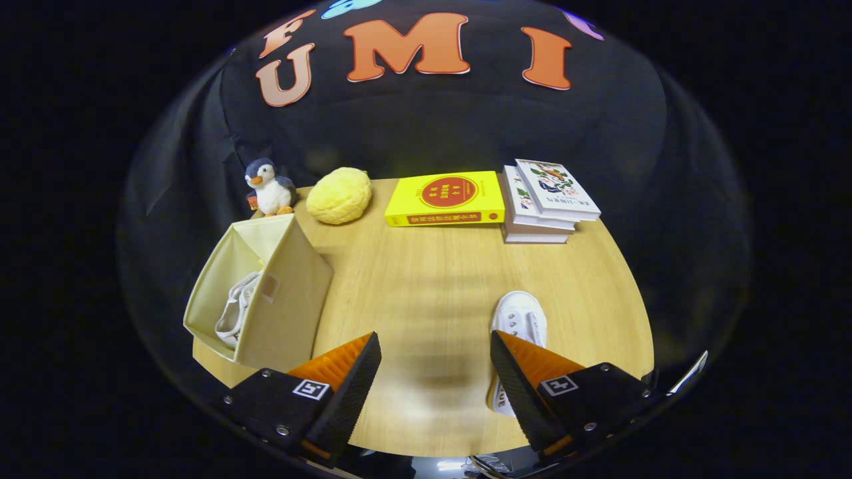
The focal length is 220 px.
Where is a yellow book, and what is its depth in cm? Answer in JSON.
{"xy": [456, 197], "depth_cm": 46.4}
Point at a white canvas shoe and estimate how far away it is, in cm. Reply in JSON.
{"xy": [519, 320], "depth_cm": 27.3}
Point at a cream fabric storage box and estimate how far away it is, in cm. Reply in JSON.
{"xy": [264, 245], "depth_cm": 34.4}
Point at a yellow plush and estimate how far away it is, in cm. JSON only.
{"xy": [341, 193], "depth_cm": 44.5}
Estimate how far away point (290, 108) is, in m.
0.50
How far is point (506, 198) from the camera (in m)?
0.48
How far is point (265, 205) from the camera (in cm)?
51.1
